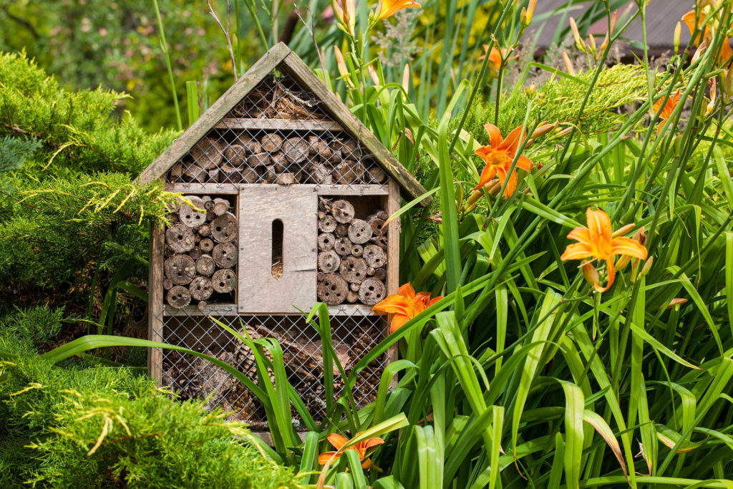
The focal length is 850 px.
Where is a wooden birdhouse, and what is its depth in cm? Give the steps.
Pixel: (275, 238)
Edges: (243, 419), (301, 61)
Apparent span = sqrt((301 - 243)^2 + (419 - 61)^2) = 363 px
Real span: about 47.0 cm
Distance = focal length * real span / apparent span = 850 * 47.0 / 363 = 110.1 cm
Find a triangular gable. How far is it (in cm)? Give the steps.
Pixel: (282, 109)
Edges: (203, 114), (425, 190)
Apparent span = sqrt((425 - 203)^2 + (190 - 114)^2) = 235 px
Real span: about 30.4 cm
Distance = focal length * real span / apparent span = 850 * 30.4 / 235 = 110.0 cm
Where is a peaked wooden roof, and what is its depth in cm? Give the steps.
Pixel: (307, 82)
Edges: (206, 111), (421, 185)
Apparent span = sqrt((421 - 206)^2 + (185 - 111)^2) = 227 px
Real span: about 28.9 cm
Distance = focal length * real span / apparent span = 850 * 28.9 / 227 = 108.2 cm
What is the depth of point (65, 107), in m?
1.32
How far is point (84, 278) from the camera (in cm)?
127.6
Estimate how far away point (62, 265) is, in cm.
119.1
